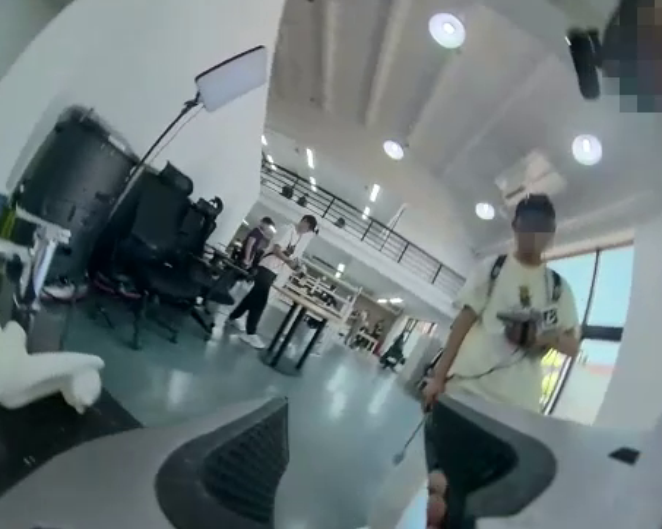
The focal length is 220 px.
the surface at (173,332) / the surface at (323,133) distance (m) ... 7.8
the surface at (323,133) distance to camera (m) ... 7.4
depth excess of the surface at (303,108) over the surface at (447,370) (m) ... 6.5
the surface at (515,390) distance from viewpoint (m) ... 0.5
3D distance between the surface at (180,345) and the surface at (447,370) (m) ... 1.9
